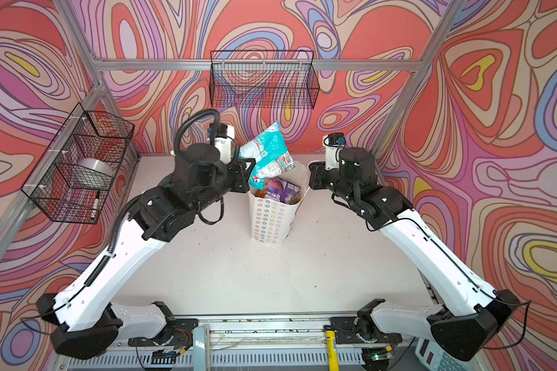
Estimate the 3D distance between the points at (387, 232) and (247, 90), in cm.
77.5
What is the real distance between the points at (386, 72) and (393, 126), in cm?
26.4
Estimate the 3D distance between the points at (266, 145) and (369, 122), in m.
0.790
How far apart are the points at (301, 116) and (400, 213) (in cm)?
74.8
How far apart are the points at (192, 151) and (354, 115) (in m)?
0.953
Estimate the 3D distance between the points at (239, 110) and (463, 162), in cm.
81.6
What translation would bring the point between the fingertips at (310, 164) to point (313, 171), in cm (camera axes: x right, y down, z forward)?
-1.9, 2.4, -9.9
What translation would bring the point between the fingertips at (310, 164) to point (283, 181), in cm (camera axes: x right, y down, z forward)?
-6.1, 5.3, 11.9
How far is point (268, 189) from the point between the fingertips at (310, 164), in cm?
16.5
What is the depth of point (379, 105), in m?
1.089
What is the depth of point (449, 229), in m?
0.807
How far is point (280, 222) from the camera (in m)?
0.817
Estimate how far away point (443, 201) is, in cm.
84.0
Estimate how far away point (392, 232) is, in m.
0.476
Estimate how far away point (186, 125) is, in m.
0.369
